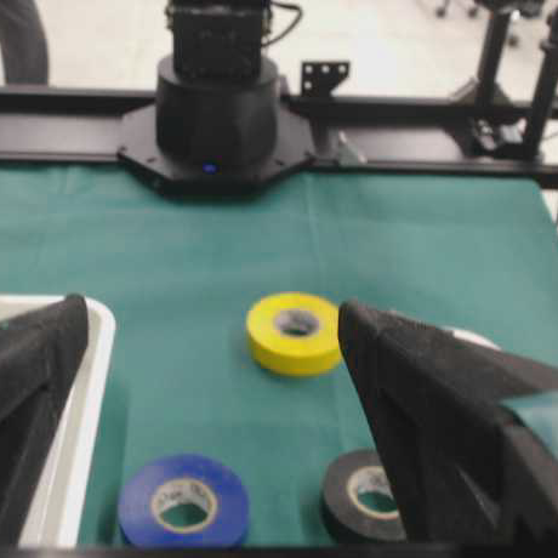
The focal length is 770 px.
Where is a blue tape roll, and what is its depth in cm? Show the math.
Position in the image: (177, 479)
Edge pixels: (119, 502), (247, 500)
Span in the image = √((247 − 119)² + (502 − 500)²) = 128 px
Actual span ≈ 7.4 cm
Depth = focal length × actual span ÷ span in the image = 770 × 7.4 ÷ 128 = 44.5 cm
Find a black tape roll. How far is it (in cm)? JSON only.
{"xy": [356, 473], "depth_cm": 46.2}
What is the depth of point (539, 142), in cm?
88.4
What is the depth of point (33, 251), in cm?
67.9
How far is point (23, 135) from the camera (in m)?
0.857
